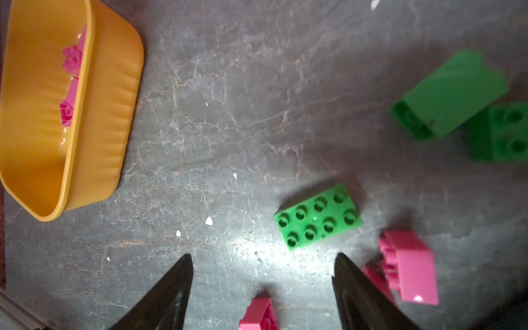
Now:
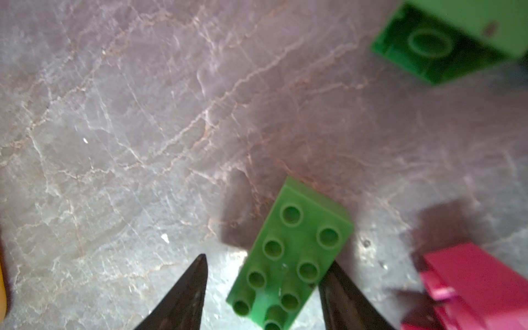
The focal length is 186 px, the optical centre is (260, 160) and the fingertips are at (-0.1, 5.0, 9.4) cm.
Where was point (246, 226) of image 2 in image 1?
[287, 183]
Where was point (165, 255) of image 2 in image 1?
[231, 186]
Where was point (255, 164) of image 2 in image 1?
[304, 150]
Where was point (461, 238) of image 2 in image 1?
[407, 228]
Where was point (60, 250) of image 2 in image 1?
[165, 162]
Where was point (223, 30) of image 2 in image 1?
[311, 72]
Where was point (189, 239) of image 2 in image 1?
[249, 181]
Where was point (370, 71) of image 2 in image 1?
[385, 121]
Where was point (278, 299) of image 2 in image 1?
[303, 230]
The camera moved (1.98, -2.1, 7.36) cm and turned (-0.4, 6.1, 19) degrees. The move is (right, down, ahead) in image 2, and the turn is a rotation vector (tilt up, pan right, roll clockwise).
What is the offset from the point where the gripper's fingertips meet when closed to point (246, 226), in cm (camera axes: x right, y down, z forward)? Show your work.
Match in image 1: (287, 183)
Lens distortion: small
Without the rotation = (287, 183) rotated by (0.4, -6.1, -19) degrees = (273, 175)
Disparity in y = 175 − 226 = -51 px
Pixels from centre = 175 − 160 = 15 px
Depth = (focal length × move down − pixels from centre × move ahead) ÷ disparity = (186 × (-2.1) − 15 × 7.36) ÷ (-51) = (-390.6 − 110.4) ÷ (-51) = -501 ÷ (-51) = 9.8 cm
Right of the camera ≈ -0.7 cm
Down from the camera ≈ 3.3 cm
Offset = (right, down, depth) − fingertips = (-0.7, 3.3, 9.8) − (-0.1, 5.0, 9.4) = (-0.6, -1.7, 0.4) cm
Would the fingertips close on that exact spot? maybe
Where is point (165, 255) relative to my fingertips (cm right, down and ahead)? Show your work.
Match in image 1: (231, 186)
Lens distortion: small
Without the rotation = (231, 186) rotated by (0.4, -6.1, -19) degrees = (221, 197)
Disparity in y = 197 − 255 = -58 px
Pixels from centre = 197 − 160 = 37 px
Depth = (focal length × move down − pixels from centre × move ahead) ÷ disparity = (186 × (-2.1) − 37 × 7.36) ÷ (-58) = (-390.6 − 272.32) ÷ (-58) = -662.92 ÷ (-58) = 11.4 cm
Right of the camera ≈ -5.8 cm
Down from the camera ≈ 5.5 cm
Offset = (right, down, depth) − fingertips = (-5.8, 5.5, 11.4) − (-0.1, 5.0, 9.4) = (-5.7, 0.5, 2.0) cm
Would the fingertips close on that exact spot? no
